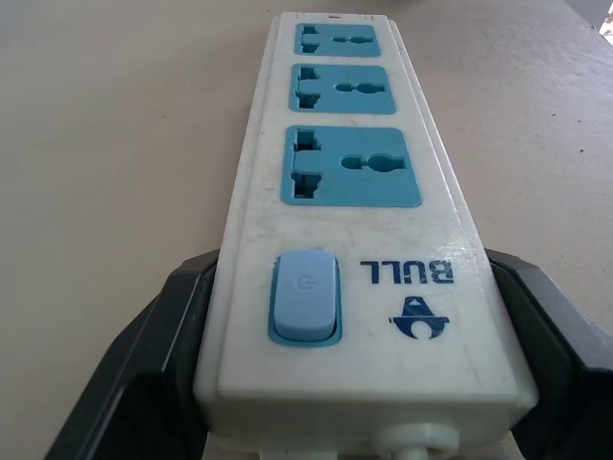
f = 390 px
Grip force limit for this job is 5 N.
Question: Compute the depth difference, point x=602, y=307 minus point x=288, y=324. Tell me briefly.
Answer: Estimated 4.2 cm.

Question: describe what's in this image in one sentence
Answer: A white power strip with blue sockets and a light blue switch sits between two black gripper fingers over a plain, light-coloured surface.

Question: In this picture, how far from the camera is the blue switch located at x=306, y=295? Tell me briefly.
Answer: 6.9 cm.

Question: how far away is point x=315, y=250 from the camera in this shot
Tell me briefly.
Answer: 8.0 cm from the camera.

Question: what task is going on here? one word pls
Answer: Grasping

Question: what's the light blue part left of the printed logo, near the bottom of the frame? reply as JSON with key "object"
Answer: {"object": "power switch"}

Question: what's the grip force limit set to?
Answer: 5 N

